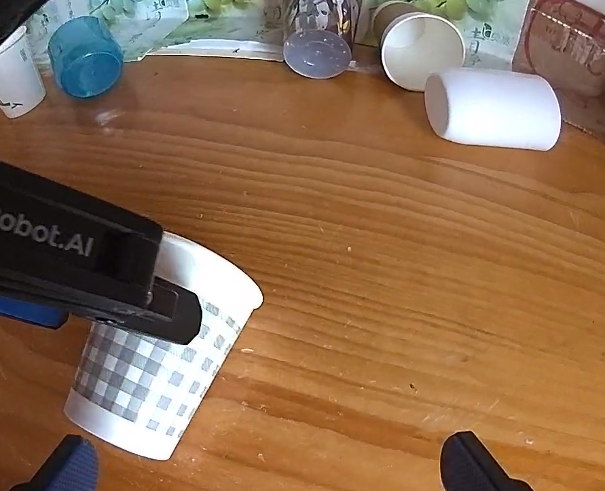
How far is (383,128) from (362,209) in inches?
3.29

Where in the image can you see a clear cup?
(320, 22)

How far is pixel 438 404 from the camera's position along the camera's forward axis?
187 mm

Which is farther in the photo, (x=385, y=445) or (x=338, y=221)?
(x=338, y=221)

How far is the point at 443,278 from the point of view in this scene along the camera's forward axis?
0.228 meters

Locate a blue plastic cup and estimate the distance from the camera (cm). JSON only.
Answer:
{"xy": [86, 55], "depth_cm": 30.9}

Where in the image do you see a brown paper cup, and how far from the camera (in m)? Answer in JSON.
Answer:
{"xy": [419, 45], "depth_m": 0.300}

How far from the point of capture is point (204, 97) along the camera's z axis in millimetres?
330

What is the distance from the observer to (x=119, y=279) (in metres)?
0.075

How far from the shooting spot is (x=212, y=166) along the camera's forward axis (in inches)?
11.07

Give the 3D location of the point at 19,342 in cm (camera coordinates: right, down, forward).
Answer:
(-17.3, 5.3, 20.8)

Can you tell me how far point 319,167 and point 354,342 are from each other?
125mm

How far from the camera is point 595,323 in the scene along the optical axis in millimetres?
210

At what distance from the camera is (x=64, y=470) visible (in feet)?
0.252

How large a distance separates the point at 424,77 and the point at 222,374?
0.278 m

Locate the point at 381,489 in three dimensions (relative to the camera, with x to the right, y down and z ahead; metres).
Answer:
(0.038, 0.109, 0.164)

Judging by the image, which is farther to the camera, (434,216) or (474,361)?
(434,216)

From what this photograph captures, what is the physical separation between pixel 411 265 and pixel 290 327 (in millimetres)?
78

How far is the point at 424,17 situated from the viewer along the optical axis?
0.928ft

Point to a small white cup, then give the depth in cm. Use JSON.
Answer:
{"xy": [14, 72], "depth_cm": 31.3}

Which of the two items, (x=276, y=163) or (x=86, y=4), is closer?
(x=276, y=163)
